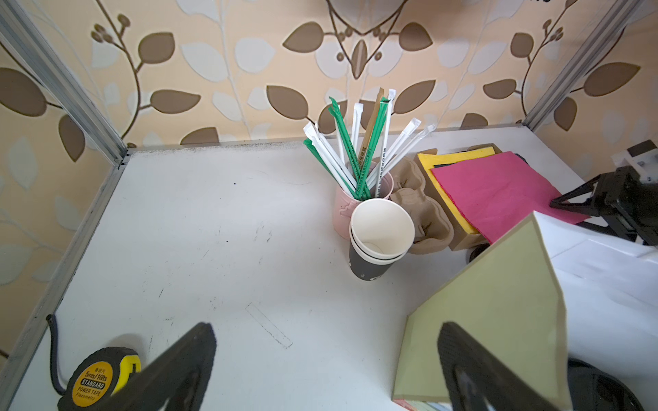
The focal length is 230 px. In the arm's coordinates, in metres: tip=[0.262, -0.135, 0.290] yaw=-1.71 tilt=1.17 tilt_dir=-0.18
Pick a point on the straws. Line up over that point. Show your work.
Straws: at (354, 141)
Where the gripper would land: (308, 389)
Offset right in the image ≈ 0.058 m
Offset up in the image ≈ 0.299 m
Image right, in the arm's axes = (cos(yaw), sin(yaw)) = (cos(-1.71), sin(-1.71)) = (-0.139, -0.990)
Image up, in the arm's axes = (-sin(yaw), cos(yaw)) = (0.990, -0.139)
Move = offset right * image right + offset up * image up = 0.058 * (-0.139, -0.990) + 0.299 * (0.990, -0.139) = (0.288, -0.099) m
New position = tip + move = (0.262, -0.135) + (0.288, -0.099) = (0.550, -0.234) m
Distance to move = sqrt(0.288^2 + (-0.099)^2) = 0.305 m
Lined up before moving (within 0.02 m)? 0.305 >= 0.02, so no
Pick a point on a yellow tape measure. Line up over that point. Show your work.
Yellow tape measure: at (91, 386)
Where the gripper would land: (308, 389)
Offset right in the image ≈ -0.259 m
Offset up in the image ≈ 0.003 m
Image right, in the arm's axes = (cos(yaw), sin(yaw)) = (cos(-1.71), sin(-1.71)) = (-0.139, -0.990)
Image up, in the arm's axes = (-sin(yaw), cos(yaw)) = (0.990, -0.139)
Move = offset right * image right + offset up * image up = -0.259 * (-0.139, -0.990) + 0.003 * (0.990, -0.139) = (0.039, 0.256) m
New position = tip + move = (0.262, -0.135) + (0.039, 0.256) = (0.301, 0.121) m
Distance to move = sqrt(0.039^2 + 0.256^2) = 0.259 m
Lined up before moving (within 0.02 m)? 0.259 >= 0.02, so no
